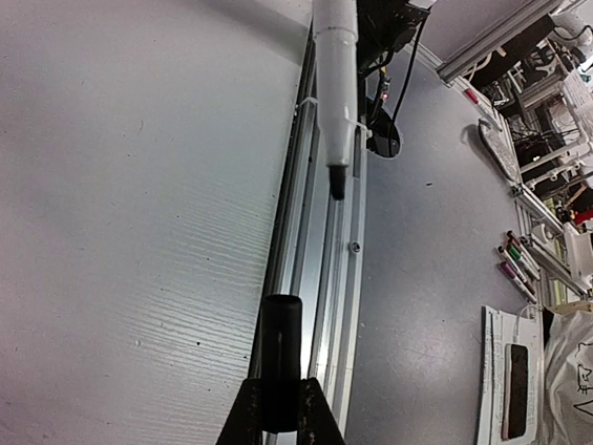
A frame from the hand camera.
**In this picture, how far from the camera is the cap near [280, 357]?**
It's about 88 mm away.

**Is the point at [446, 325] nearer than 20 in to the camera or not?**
yes

